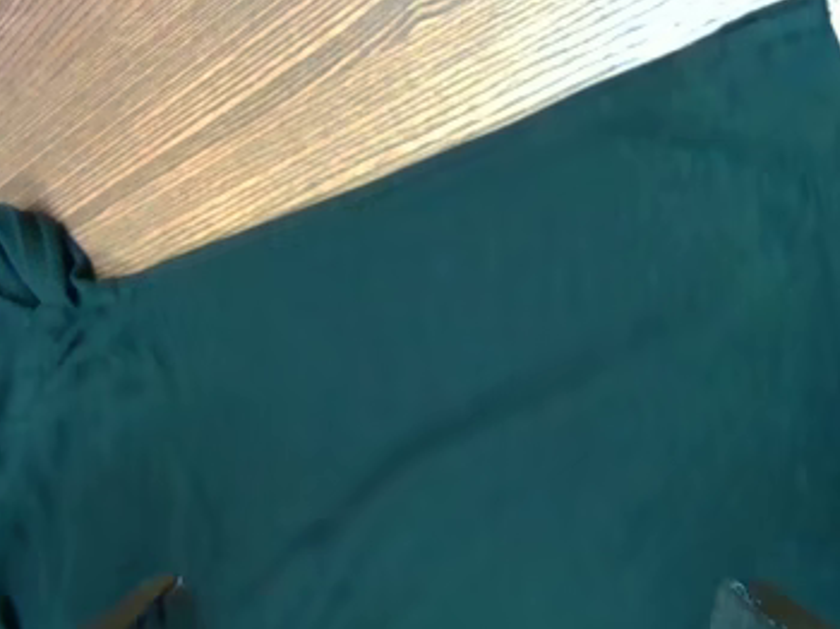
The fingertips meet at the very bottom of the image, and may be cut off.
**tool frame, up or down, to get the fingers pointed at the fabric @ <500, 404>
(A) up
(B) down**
(B)

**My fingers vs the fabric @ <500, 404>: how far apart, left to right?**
1.9 cm right

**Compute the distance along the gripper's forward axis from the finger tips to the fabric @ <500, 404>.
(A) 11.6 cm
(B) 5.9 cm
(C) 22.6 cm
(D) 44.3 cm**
(C)

